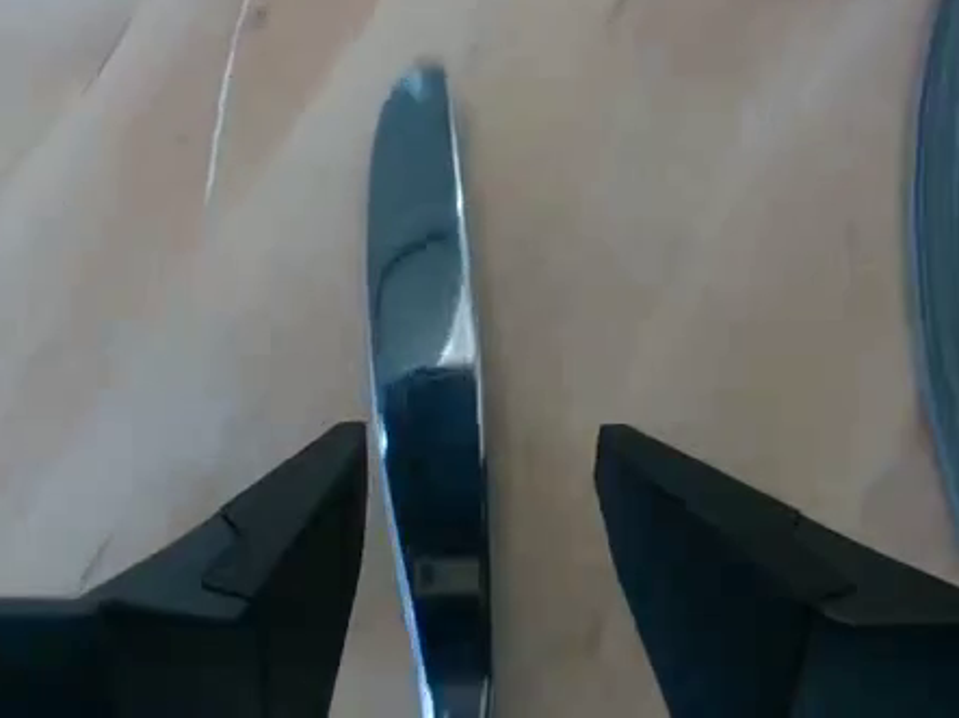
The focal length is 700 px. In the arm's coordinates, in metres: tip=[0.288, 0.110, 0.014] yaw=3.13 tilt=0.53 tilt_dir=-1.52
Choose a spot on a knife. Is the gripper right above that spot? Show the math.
Knife: at (429, 405)
Going straight down, the gripper lands at: (474, 458)
Error right in the image ~ -0.008 m
Error up in the image ~ 0.009 m
Image right, in the arm's axes = (cos(yaw), sin(yaw)) = (cos(3.13), sin(3.13)) = (-1.000, 0.012)
Image up, in the arm's axes = (-sin(yaw), cos(yaw)) = (-0.012, -1.000)
Move = error right * image right + error up * image up = -0.008 * (-1.000, 0.012) + 0.009 * (-0.012, -1.000) = (0.008, -0.009) m
New position = tip + move = (0.288, 0.110) + (0.008, -0.009) = (0.296, 0.101) m
Length of the move = sqrt(0.008**2 + (-0.009)**2) = 0.012 m
Lined up (within 0.02 m)? 0.012 < 0.02, so yes
